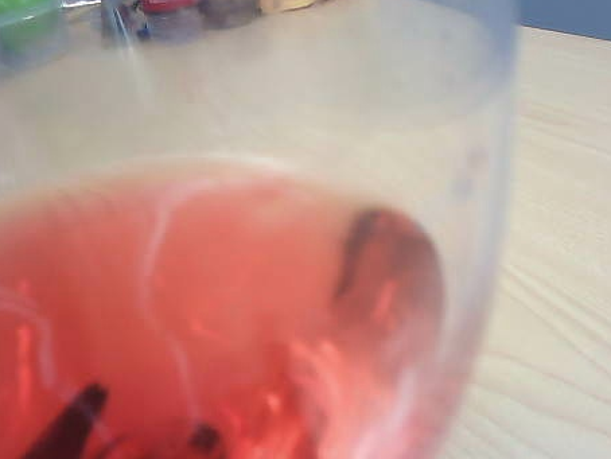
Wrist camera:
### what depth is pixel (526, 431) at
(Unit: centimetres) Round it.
21 cm

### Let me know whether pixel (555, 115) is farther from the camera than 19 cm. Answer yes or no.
yes

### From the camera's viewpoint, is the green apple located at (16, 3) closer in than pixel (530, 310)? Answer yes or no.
no

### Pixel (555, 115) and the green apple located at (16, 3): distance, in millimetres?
578 mm

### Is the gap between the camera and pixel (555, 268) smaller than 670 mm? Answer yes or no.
yes

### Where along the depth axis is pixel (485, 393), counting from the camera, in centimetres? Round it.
22 cm

